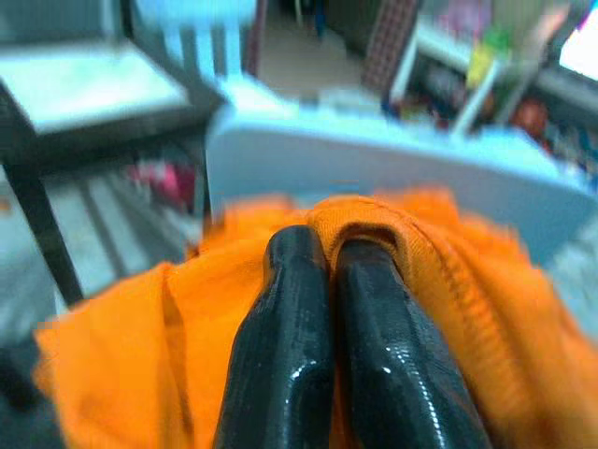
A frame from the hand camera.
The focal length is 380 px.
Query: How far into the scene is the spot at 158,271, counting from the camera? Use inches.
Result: 5 inches
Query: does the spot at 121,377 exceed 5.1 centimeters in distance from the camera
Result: Yes
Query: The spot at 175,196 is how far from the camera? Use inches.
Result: 42 inches
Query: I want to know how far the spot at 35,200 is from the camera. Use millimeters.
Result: 586 millimeters
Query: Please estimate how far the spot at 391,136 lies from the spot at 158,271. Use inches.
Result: 10 inches
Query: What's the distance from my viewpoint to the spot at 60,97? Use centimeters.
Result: 65 centimeters
